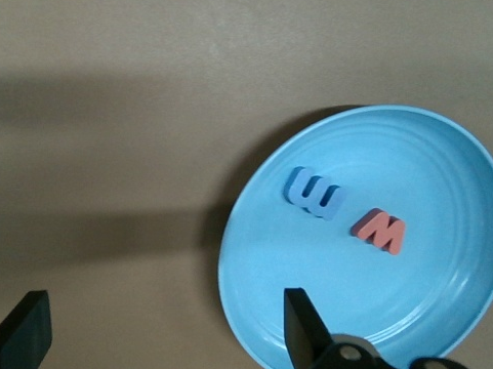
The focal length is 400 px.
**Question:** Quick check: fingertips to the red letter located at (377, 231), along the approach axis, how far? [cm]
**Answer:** 9.6 cm

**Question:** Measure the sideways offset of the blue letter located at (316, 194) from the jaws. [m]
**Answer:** 0.090 m right

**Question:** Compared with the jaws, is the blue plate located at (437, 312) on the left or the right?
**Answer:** right

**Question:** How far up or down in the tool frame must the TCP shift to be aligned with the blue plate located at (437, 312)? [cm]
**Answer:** 6.9 cm down

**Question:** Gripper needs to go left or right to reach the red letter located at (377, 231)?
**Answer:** right

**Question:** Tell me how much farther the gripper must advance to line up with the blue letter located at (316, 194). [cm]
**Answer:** 9.2 cm

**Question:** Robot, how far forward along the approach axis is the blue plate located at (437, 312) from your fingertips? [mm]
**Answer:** 108 mm

